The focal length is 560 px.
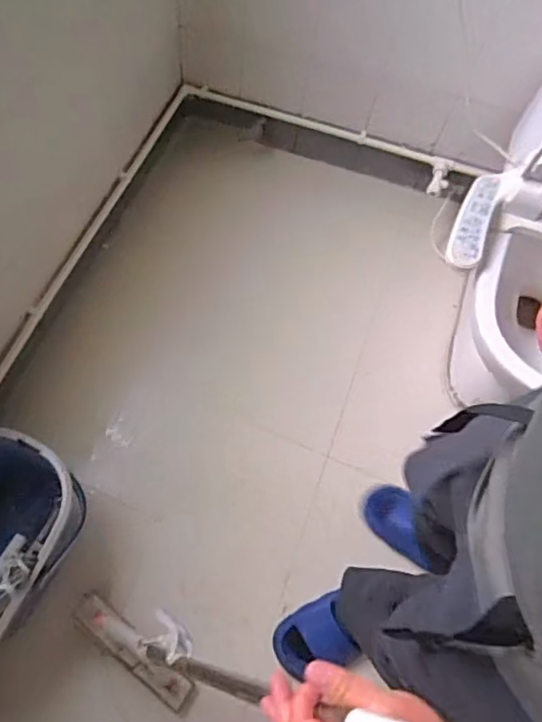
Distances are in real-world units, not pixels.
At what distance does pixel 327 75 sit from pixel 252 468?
1.14 m

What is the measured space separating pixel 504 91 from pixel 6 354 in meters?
1.56

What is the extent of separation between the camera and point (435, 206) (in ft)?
6.24

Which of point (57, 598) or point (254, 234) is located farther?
point (254, 234)

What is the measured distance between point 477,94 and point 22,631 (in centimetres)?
179.9

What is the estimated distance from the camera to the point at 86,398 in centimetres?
163.6

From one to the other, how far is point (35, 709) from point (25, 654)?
0.10 meters

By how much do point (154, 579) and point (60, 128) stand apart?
51.28 inches

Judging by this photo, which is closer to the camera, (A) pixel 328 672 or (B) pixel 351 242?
(A) pixel 328 672

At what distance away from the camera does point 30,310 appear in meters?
1.43

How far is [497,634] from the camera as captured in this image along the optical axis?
1.723ft

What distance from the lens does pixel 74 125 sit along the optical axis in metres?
1.61

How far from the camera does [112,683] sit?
126.6 cm

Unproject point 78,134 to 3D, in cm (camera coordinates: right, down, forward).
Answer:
(-61.3, -72.4, 164.3)

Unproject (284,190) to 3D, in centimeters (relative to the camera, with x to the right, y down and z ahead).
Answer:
(4.4, -61.2, 194.8)

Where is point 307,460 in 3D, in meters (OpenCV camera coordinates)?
(0.089, 0.258, 1.574)

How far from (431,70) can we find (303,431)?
108.8cm

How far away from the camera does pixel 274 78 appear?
165.7 centimetres

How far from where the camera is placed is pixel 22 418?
148.9cm

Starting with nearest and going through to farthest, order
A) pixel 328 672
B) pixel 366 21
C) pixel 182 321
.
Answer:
pixel 328 672 → pixel 366 21 → pixel 182 321

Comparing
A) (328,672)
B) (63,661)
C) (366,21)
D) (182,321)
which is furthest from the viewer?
(182,321)

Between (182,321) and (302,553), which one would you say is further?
(182,321)

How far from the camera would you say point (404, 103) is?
1.65 metres
